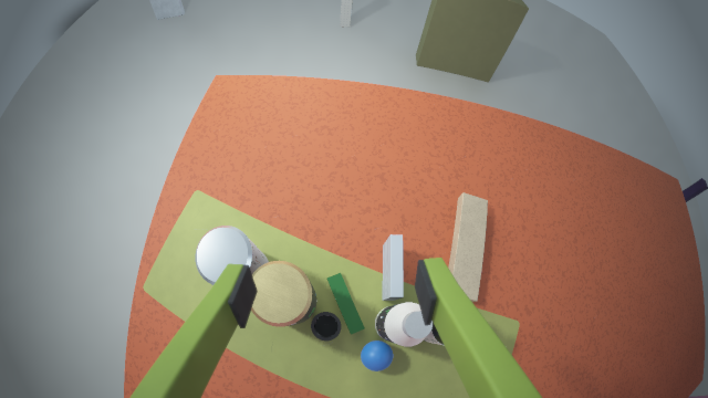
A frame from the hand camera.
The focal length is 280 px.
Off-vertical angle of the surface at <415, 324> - 90°
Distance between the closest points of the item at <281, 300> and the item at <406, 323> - 88 millimeters
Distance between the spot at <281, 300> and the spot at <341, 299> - 123 millimeters
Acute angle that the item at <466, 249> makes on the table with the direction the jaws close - 72°
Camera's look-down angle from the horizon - 65°
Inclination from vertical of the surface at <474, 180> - 90°
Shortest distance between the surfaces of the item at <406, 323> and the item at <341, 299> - 15 millimeters
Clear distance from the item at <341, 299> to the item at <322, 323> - 7 millimeters
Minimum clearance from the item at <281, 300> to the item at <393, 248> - 95 millimeters
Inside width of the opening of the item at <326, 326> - 32 millimeters
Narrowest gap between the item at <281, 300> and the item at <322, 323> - 5 millimeters
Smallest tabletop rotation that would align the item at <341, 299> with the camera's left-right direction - 67°
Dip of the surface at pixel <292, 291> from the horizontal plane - 0°
